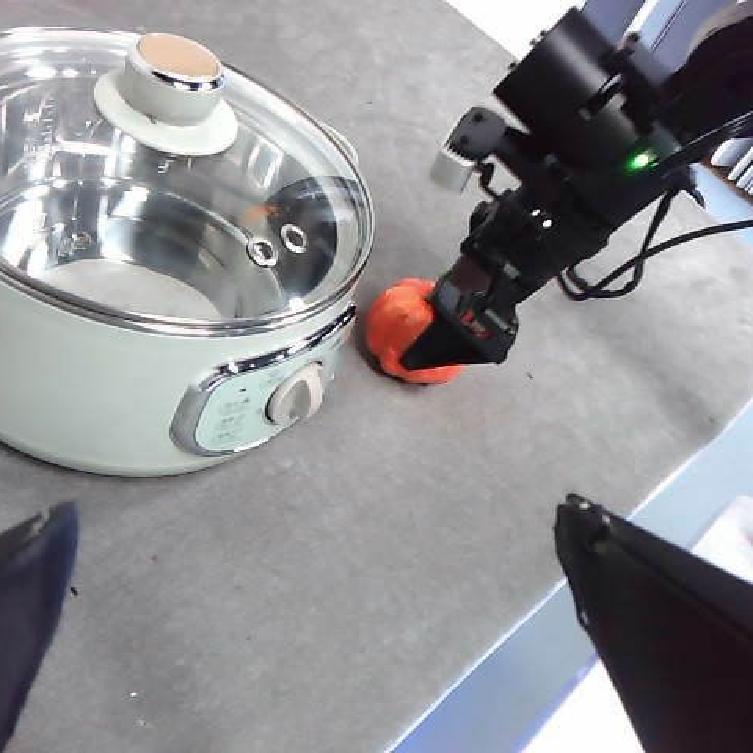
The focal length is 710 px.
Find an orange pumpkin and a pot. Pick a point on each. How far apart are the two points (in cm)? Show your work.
Orange pumpkin: pixel (400, 314), depth ≈ 50.2 cm
Pot: pixel (132, 234), depth ≈ 49.2 cm
Difference in the image plane ≈ 19.4 cm
Depth difference = 50.2 − 49.2 = 1.0 cm
Straight-line distance = √(difference in the image plane² + depth difference²) = √(19.4² + 1.0²) = 19.4 cm
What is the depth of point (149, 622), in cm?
36.1
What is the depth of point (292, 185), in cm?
45.6
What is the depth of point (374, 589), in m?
0.416
